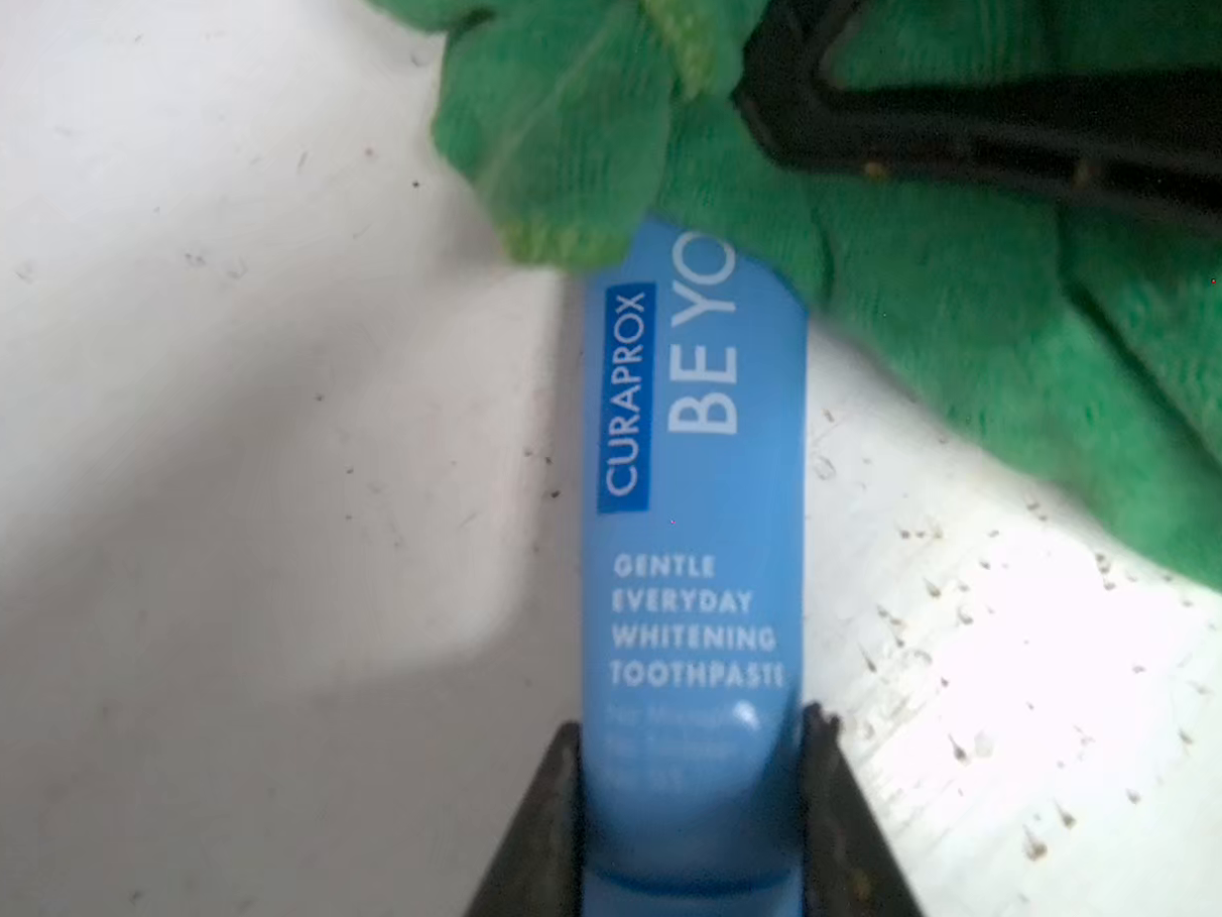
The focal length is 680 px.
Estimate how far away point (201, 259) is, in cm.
12.0
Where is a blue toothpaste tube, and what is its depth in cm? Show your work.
Location: (694, 323)
Opposite edges: (582, 601), (800, 602)
Span in the image = √((800 - 582)² + (602 - 601)²) = 218 px
True span ≈ 3.0 cm
Distance from the camera = focal length · true span / span in the image = 680 · 3.0 / 218 = 9.4 cm
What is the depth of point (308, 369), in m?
0.117
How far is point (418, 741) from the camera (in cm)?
10.8
